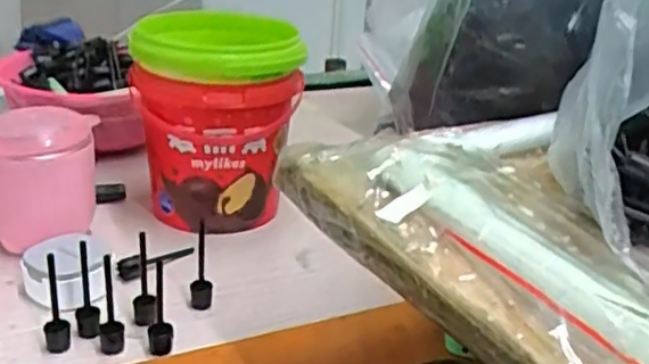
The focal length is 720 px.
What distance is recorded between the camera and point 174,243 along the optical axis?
54.3cm

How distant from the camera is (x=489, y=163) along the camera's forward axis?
0.35 m

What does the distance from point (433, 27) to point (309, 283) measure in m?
0.20

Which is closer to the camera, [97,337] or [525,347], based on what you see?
[525,347]

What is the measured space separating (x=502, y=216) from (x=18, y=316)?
12.83 inches

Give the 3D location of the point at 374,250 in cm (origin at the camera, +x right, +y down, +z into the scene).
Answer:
(2.1, 2.9, 30.1)

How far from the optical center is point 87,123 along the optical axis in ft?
1.73

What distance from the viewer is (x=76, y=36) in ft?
2.54

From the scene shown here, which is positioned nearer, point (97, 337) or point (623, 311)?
point (623, 311)

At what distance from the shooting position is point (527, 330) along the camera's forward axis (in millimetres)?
234

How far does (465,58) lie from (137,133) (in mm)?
334

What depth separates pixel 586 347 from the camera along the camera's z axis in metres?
0.22

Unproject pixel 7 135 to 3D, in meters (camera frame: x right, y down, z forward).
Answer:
(-0.222, -0.032, 0.505)

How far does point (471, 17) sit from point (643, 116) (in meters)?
0.15

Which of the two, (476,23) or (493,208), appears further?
(476,23)

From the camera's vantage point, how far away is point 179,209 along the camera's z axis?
56.5 cm

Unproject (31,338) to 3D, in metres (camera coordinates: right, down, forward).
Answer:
(-0.179, 0.096, 0.441)

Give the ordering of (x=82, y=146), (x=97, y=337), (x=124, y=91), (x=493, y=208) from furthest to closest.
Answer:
(x=124, y=91) → (x=82, y=146) → (x=97, y=337) → (x=493, y=208)

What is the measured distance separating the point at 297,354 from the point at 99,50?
368mm

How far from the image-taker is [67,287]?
464 millimetres

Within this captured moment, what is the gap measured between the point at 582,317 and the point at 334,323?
25.3cm

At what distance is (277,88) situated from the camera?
0.53 m

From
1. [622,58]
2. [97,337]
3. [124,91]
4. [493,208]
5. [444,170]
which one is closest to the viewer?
[622,58]
